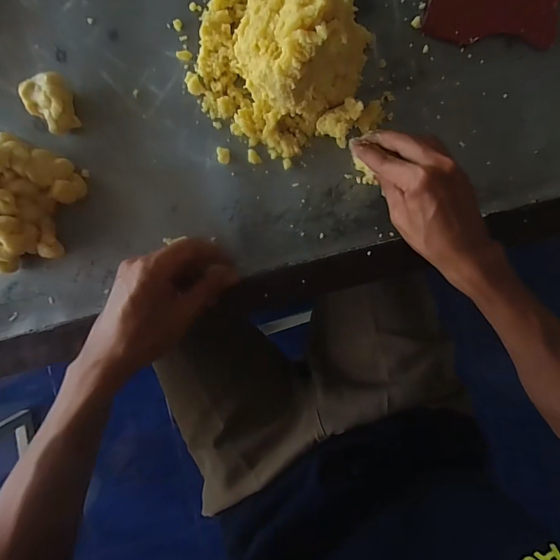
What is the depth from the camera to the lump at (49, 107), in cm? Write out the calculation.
Edge pixels: (36, 74), (65, 134)
True size across the view ≈ 6.4 cm
Size in the image = √((65 - 36)² + (134 - 74)²) = 67 px
Focal length ≈ 370 px
Distance = focal length · true size / size in the image = 370 · 6.4 / 67 = 35.3 cm
